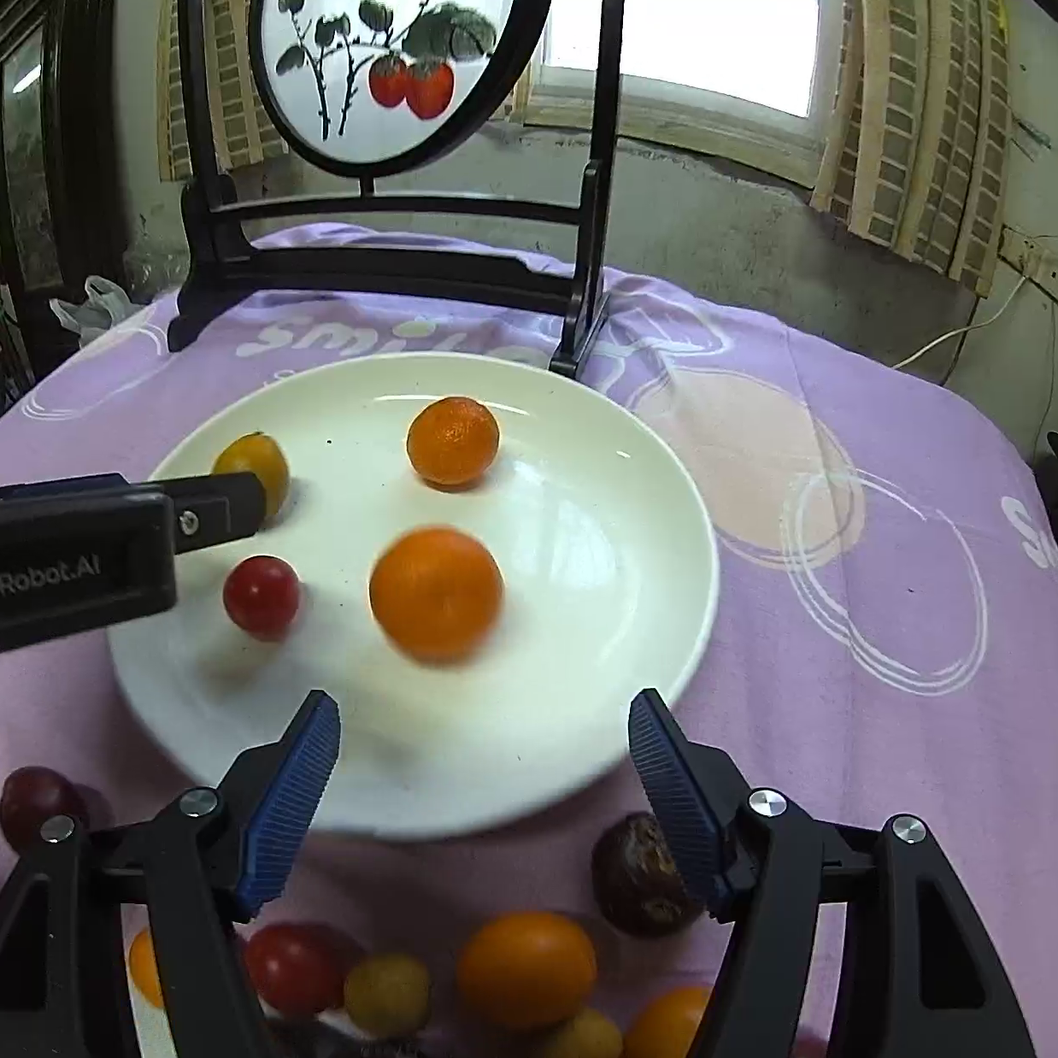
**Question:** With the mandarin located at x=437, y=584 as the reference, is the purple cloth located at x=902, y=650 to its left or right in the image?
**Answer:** Right.

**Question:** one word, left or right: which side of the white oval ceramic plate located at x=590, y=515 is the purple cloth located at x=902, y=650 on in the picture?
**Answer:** Right.

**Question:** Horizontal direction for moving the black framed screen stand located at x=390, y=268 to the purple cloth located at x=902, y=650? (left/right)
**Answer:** Right.

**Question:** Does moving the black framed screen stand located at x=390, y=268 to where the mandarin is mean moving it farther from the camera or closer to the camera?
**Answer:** Closer.

